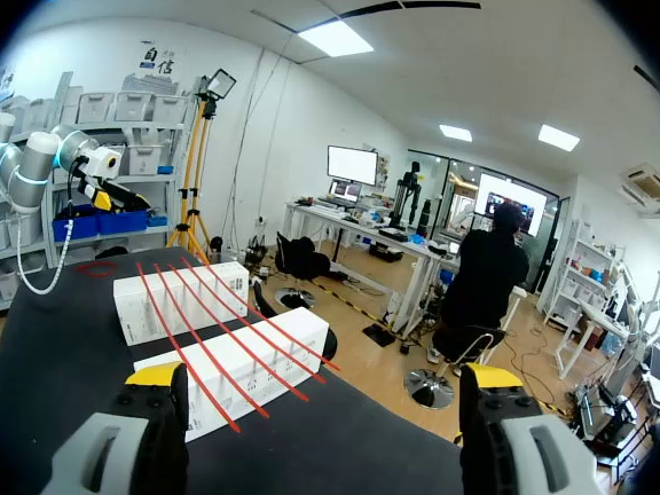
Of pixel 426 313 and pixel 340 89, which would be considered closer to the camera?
pixel 426 313

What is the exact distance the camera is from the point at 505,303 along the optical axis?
3.325ft

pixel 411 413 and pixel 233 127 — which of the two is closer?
pixel 411 413

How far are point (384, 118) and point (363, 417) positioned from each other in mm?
5264

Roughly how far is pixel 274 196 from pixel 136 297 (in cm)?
296.3

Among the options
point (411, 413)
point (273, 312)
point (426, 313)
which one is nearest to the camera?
point (273, 312)

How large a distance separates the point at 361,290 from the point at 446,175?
14.144 feet

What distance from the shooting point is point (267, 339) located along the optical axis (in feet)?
0.951

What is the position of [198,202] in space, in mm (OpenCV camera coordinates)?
(-1404, -507, 2300)

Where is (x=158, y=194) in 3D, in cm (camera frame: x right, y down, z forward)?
(-163.8, -54.4, 186.2)

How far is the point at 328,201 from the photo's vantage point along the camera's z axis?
2.633 meters

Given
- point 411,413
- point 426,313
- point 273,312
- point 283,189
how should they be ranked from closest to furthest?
point 273,312, point 411,413, point 426,313, point 283,189

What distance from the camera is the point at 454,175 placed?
5253 mm

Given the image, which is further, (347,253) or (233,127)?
(347,253)

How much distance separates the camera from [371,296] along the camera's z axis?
2520 mm

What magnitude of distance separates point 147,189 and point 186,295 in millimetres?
2107

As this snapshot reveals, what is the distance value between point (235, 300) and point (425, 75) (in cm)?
307.9

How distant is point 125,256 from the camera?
0.604 m

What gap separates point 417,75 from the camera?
7.367ft

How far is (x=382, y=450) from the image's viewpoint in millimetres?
245

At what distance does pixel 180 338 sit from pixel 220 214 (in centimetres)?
247.3

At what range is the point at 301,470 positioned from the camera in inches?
7.96

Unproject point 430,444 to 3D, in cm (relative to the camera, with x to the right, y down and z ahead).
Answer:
(15.9, 29.8, 25.5)
